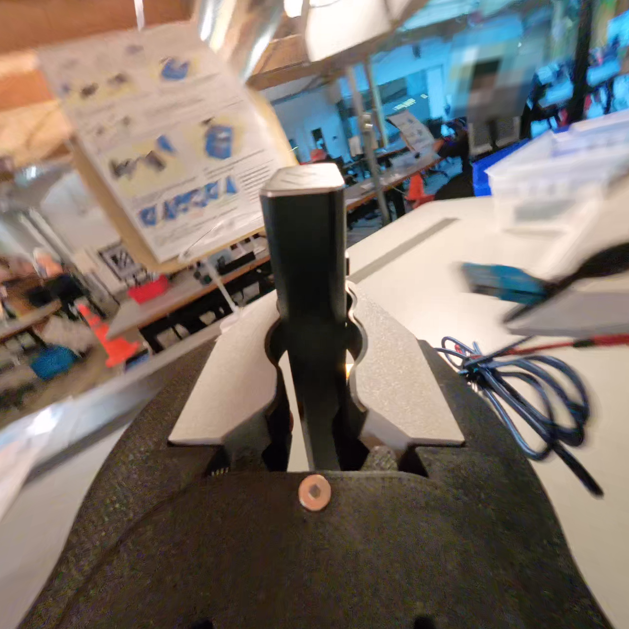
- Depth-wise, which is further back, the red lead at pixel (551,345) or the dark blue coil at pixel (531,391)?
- the red lead
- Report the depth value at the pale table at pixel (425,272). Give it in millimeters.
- 442 mm
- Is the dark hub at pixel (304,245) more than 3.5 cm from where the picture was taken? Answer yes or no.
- yes
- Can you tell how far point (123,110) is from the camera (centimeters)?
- 42.8 cm
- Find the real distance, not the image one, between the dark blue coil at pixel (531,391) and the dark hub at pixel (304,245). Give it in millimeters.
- 235 mm
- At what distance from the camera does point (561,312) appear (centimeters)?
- 9.6 cm
